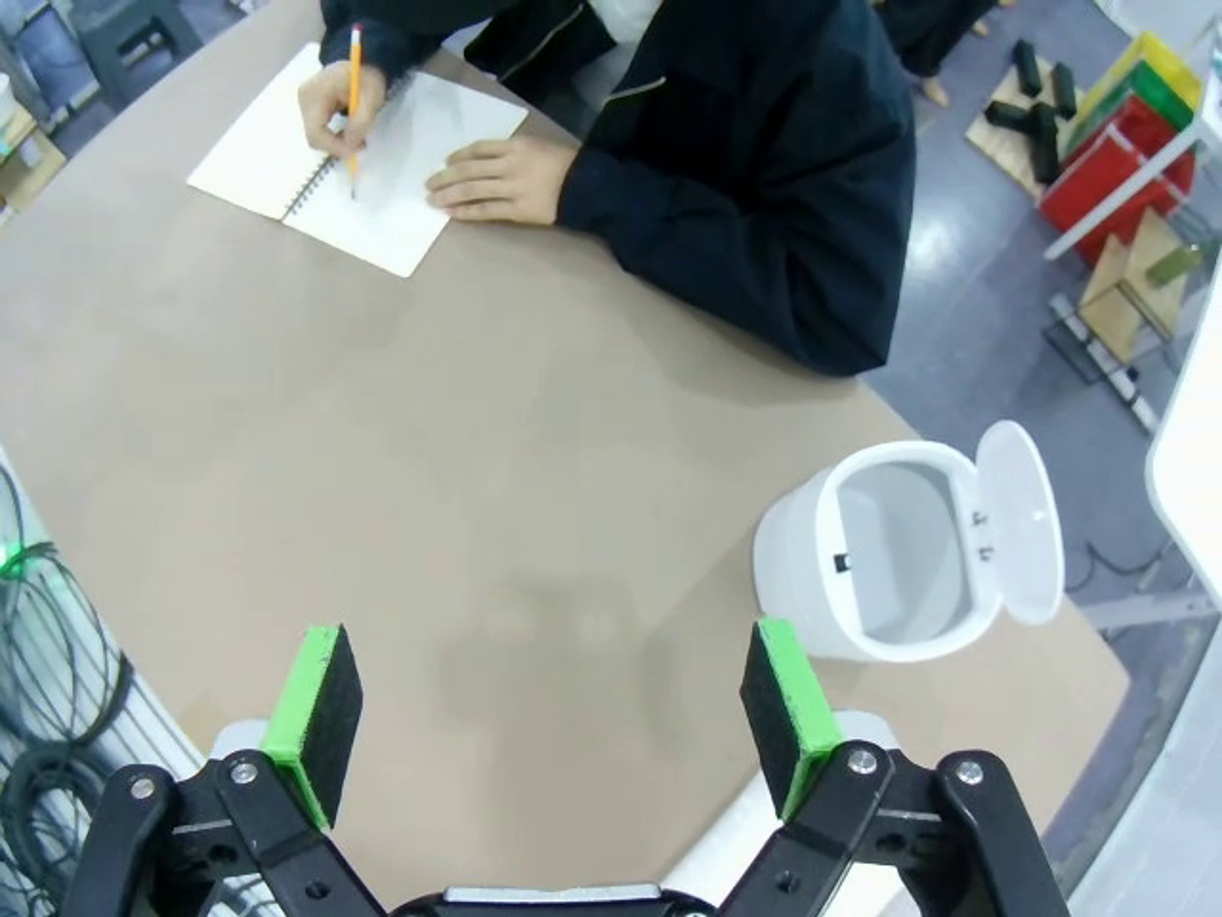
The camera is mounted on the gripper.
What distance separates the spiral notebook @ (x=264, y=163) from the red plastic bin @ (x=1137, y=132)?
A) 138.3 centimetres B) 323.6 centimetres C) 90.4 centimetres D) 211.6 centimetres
D)
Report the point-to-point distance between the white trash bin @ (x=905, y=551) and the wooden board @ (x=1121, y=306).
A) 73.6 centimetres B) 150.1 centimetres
B)
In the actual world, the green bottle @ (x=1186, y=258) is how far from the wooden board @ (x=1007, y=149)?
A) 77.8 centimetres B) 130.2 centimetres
A)
